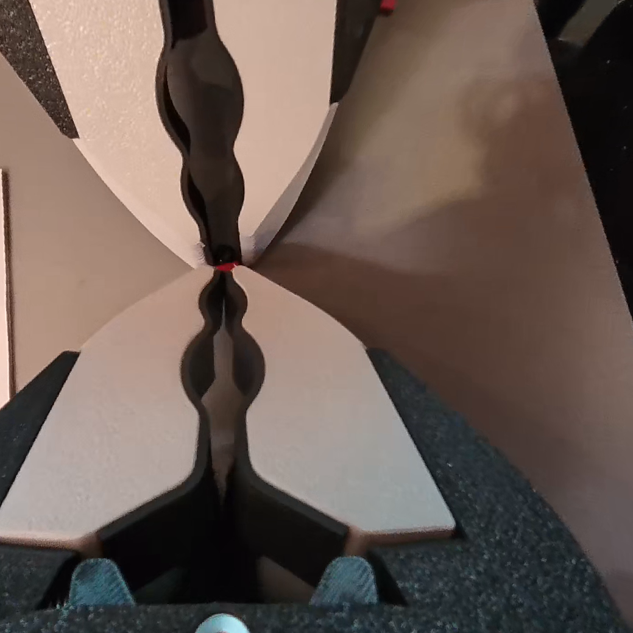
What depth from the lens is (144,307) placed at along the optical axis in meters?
0.103

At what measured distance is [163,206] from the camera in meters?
0.124

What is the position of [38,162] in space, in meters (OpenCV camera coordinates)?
(-0.096, -0.053, 0.151)

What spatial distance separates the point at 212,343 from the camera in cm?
10.0

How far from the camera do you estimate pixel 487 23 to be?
0.188 m

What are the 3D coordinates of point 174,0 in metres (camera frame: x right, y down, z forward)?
(-0.032, -0.070, 0.102)

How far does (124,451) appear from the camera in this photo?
0.235ft

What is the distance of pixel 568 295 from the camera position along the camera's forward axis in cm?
17.3

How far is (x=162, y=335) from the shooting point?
96mm

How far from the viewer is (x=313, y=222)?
6.45 inches

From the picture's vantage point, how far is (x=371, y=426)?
8.3 cm

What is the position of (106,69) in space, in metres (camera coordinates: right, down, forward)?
(-0.047, -0.055, 0.100)

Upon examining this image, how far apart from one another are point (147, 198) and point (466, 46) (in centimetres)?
13.1
